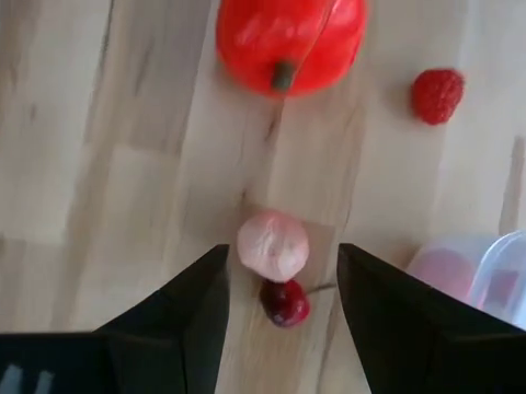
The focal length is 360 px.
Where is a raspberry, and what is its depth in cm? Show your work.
Position in the image: (437, 87)
Edge pixels: (437, 69), (437, 124)
Apparent size = 124 - 69 = 55 px
Actual size ≈ 2.6 cm
Depth = focal length × actual size / apparent size = 360 × 2.6 / 55 = 17.0 cm
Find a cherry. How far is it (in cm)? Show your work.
Position in the image: (284, 296)
Edge pixels: (262, 303), (309, 303)
Apparent size = 309 - 262 = 47 px
Actual size ≈ 2.1 cm
Depth = focal length × actual size / apparent size = 360 × 2.1 / 47 = 16.1 cm
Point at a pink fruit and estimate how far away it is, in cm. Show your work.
Position in the image: (272, 240)
Edge pixels: (240, 228), (306, 261)
Apparent size = √((306 - 240)² + (261 - 228)²) = 74 px
Actual size ≈ 3.2 cm
Depth = focal length × actual size / apparent size = 360 × 3.2 / 74 = 15.6 cm
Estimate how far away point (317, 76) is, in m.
0.14
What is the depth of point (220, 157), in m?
0.17
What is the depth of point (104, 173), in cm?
16.1
